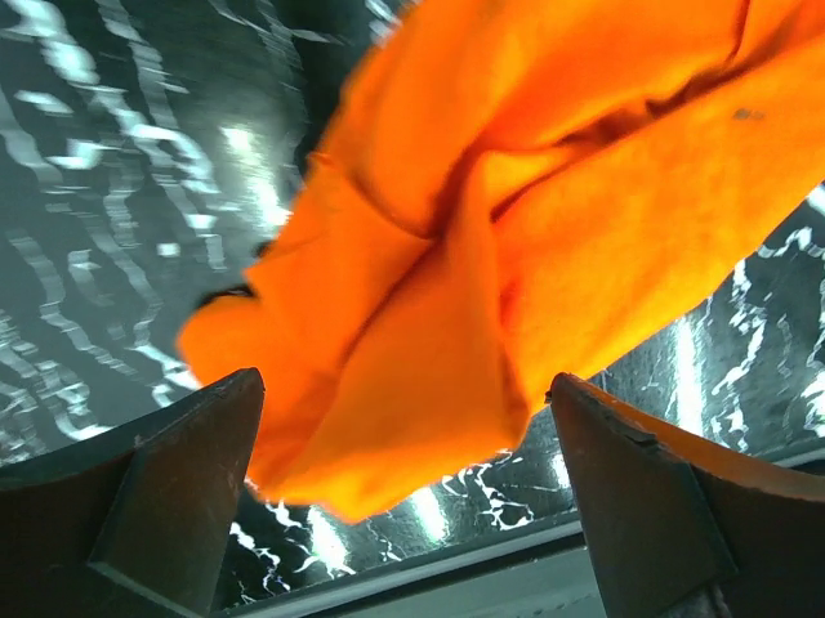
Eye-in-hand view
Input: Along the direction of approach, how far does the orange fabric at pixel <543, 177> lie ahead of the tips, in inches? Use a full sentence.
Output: Ignoring sideways offset, the orange fabric at pixel <543, 177> is ahead of the fingertips along the gripper's pointing direction by 3.1 inches.
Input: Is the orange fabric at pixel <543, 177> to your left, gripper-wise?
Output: no
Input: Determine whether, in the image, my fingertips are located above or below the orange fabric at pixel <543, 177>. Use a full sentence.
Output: The fingertips appear below the orange fabric at pixel <543, 177> in the image.
